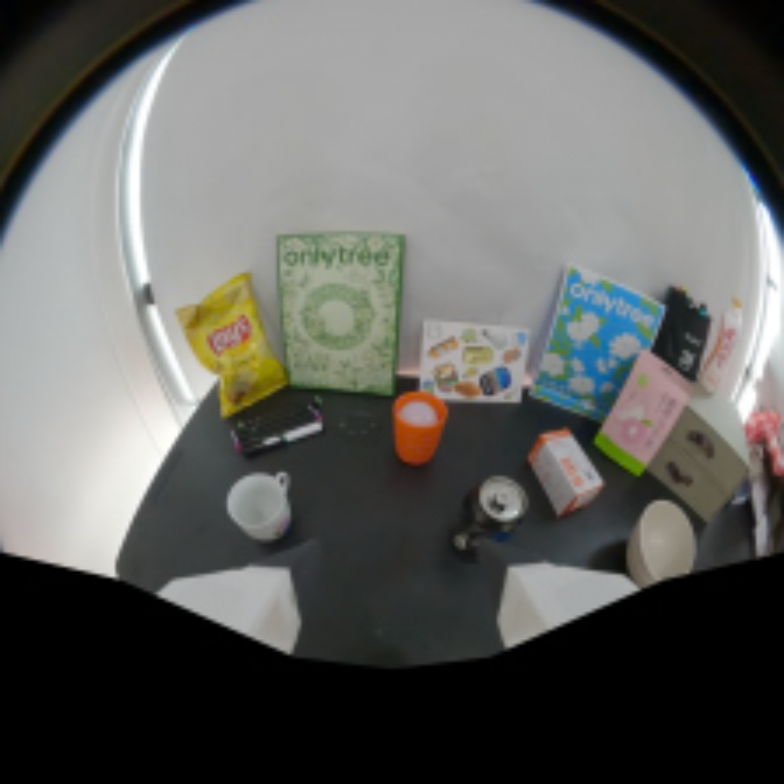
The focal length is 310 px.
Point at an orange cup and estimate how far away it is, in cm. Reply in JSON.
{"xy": [414, 446], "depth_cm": 42.0}
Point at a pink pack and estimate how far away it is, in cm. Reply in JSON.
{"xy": [645, 386], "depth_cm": 39.3}
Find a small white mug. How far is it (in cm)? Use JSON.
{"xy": [257, 505], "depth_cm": 35.4}
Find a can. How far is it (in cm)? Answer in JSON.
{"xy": [495, 509], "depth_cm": 28.2}
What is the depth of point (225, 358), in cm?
46.6
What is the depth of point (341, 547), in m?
0.346
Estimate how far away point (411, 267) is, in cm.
47.2
